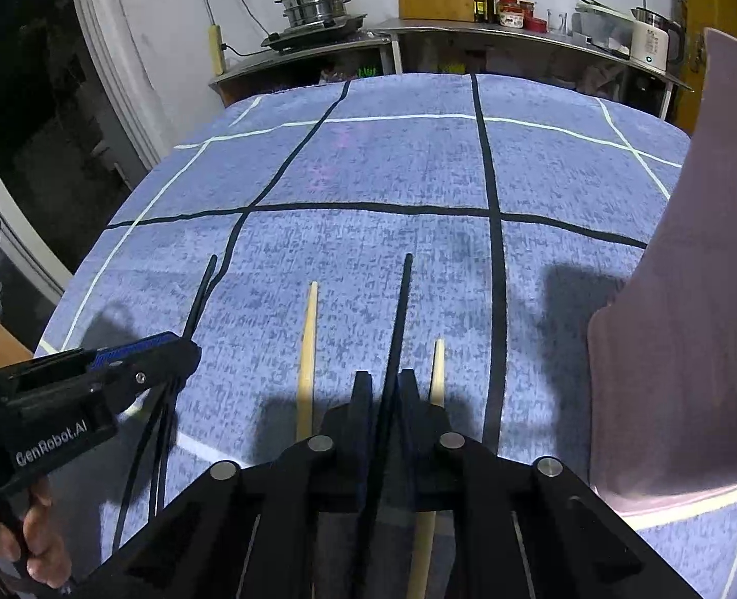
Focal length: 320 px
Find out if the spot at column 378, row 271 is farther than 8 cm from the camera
Yes.
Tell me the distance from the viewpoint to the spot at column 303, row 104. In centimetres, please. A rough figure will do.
About 34 cm.
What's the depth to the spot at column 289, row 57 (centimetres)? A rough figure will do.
It's roughly 84 cm from the lens.
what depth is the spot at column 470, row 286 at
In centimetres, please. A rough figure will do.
Around 14 cm.
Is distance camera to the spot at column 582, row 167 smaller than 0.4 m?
Yes.
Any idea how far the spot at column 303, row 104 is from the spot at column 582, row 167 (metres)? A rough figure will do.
Just about 0.32 m.
